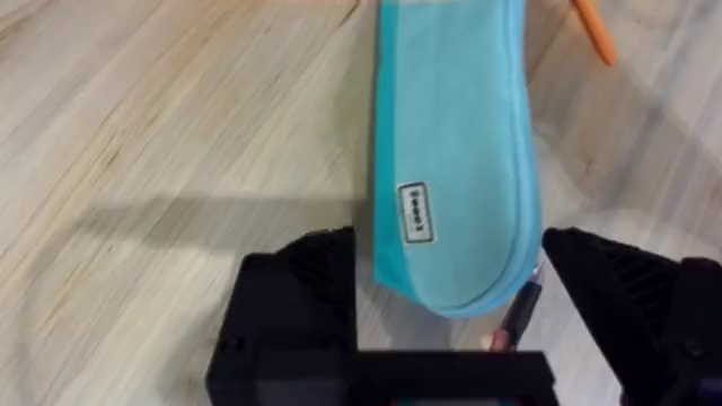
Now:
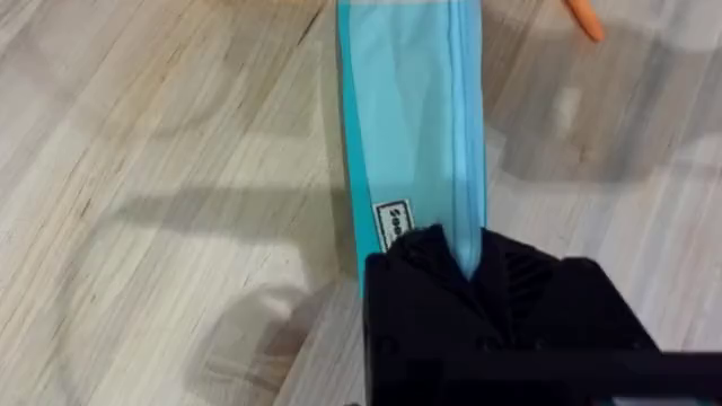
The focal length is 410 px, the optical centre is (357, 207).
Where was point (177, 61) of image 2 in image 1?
[221, 24]
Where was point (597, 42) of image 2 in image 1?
[610, 65]
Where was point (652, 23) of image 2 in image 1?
[660, 56]
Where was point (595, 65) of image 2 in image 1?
[606, 87]
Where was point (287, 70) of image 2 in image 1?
[325, 48]
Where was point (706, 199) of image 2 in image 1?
[695, 223]
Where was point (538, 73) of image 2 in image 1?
[555, 86]
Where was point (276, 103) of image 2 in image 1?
[312, 78]
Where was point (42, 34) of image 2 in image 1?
out of view
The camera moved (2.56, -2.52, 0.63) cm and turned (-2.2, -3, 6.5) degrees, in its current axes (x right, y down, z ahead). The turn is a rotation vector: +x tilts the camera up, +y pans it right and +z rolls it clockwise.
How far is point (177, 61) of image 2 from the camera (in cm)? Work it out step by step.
In image 1: (221, 24)
Lens distortion: small
Without the rotation = (221, 24) rotated by (2.2, 3, -6.5) degrees = (222, 24)
Shift in x = 222 - 177 = 45 px
Pixels from centre = 222 - 357 = -135 px
Depth = (focal length * move right - pixels from centre * move ahead) / shift = (410 * 2.56 - (-135) * 0.63) / 45 = (1049.6 - (-85.05)) / 45 = 1134.65 / 45 = 25.2 cm
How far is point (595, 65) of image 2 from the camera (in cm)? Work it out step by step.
In image 1: (606, 87)
Lens distortion: small
Without the rotation = (606, 87) rotated by (2.2, 3, -6.5) degrees = (623, 35)
Shift in y = 35 - 65 = -30 px
Pixels from centre = 35 - 207 = -172 px
Depth = (focal length * move down - pixels from centre * move ahead) / shift = (410 * (-2.52) - (-172) * 0.63) / (-30) = (-1033.2 - (-108.36)) / (-30) = -924.84 / (-30) = 30.8 cm
